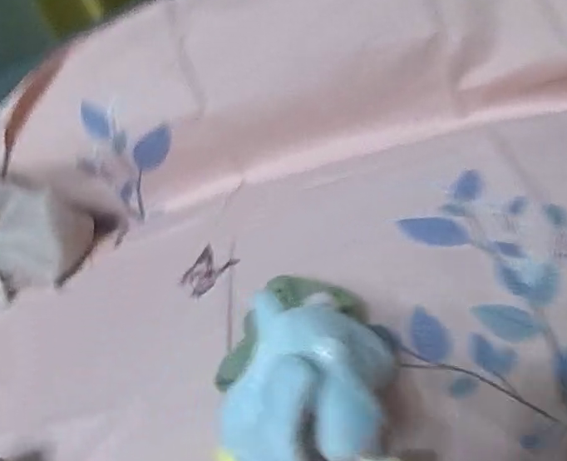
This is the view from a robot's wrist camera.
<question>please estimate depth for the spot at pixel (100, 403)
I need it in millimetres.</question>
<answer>363 millimetres.</answer>
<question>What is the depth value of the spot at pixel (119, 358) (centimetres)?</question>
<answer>39.4 centimetres.</answer>
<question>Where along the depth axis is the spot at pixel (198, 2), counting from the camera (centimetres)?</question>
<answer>51.5 centimetres.</answer>
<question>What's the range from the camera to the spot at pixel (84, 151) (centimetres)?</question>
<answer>54.9 centimetres.</answer>
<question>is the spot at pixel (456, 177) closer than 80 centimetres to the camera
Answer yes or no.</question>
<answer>Yes.</answer>
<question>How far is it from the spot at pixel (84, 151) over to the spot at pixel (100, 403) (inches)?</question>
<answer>12.0 inches.</answer>
